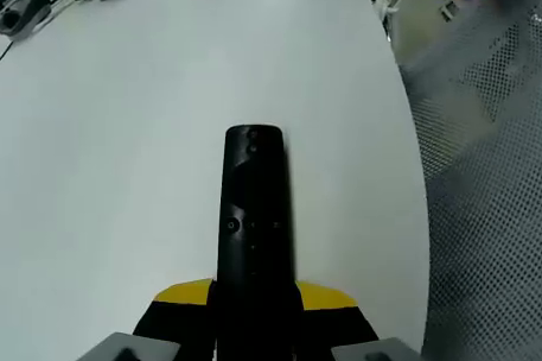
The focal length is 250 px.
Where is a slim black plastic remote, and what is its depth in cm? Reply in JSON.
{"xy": [256, 296], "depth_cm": 10.5}
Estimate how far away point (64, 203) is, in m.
0.146
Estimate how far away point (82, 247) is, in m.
0.131
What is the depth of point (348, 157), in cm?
16.7
